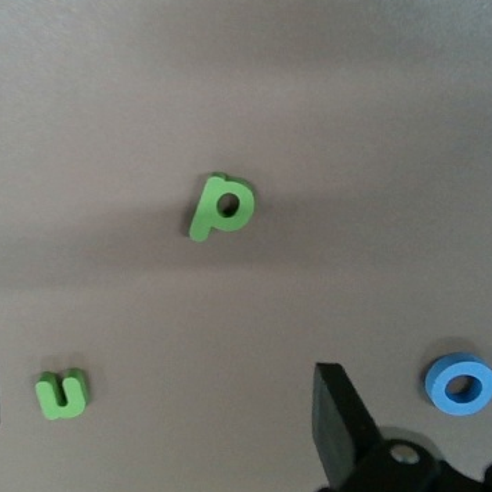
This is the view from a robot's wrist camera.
Along the gripper's pointing direction, the small green letter lies ahead of the fingertips by 11.3 centimeters.
As shown by the wrist cam, the gripper reaches the small green letter in aim by moving down.
The side of the gripper that the small green letter is on is the left.
